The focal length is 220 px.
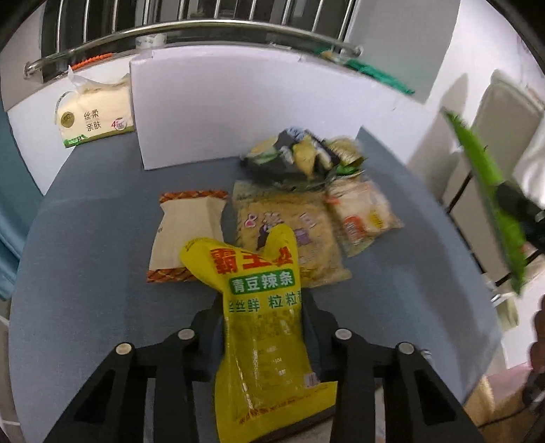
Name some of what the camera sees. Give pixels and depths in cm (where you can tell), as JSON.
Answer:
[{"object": "clear packet", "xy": [364, 219]}, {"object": "tissue pack", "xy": [94, 113]}, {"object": "beige packet", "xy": [189, 226], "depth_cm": 14.6}, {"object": "tan cartoon packet", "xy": [304, 222], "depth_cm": 16.8}, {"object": "dark packet", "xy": [301, 155], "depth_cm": 16.8}, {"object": "yellow snack packet", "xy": [259, 275], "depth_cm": 10.3}]

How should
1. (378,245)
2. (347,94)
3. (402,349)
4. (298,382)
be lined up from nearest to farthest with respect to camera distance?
1. (402,349)
2. (298,382)
3. (378,245)
4. (347,94)

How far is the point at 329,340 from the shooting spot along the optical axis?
0.075m

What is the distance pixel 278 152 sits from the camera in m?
0.168

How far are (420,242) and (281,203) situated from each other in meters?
0.180

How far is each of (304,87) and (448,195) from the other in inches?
32.97

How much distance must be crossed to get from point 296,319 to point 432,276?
18.8 centimetres

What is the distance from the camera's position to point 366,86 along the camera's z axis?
219mm

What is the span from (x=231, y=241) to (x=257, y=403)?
11.2 centimetres

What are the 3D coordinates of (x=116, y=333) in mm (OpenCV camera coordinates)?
(-100, 70, 96)

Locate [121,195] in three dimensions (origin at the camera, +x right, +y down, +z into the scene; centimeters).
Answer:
(-14.6, -2.8, 17.2)

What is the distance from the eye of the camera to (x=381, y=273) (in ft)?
0.565

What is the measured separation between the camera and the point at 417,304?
0.156 meters

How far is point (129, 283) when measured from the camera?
0.399ft

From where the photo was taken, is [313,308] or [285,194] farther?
[285,194]

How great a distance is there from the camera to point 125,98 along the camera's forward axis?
0.690 feet

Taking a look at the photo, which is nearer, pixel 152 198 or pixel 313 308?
pixel 313 308

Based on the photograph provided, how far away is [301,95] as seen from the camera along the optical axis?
207 mm
